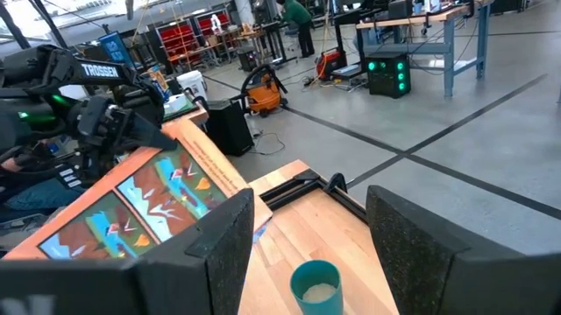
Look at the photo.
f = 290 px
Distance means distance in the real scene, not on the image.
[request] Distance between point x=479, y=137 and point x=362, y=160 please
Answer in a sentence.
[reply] Measured in 3D, the distance from point x=479, y=137 to point x=362, y=160 is 3.2 ft.
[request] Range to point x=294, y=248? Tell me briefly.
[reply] Point x=294, y=248 appears at a camera distance of 2.1 ft.
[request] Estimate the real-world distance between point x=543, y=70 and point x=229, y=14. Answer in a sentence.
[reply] The real-world distance between point x=543, y=70 and point x=229, y=14 is approximately 16.2 ft.
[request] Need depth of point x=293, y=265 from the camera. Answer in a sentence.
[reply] In this image, the depth of point x=293, y=265 is roughly 2.0 ft.
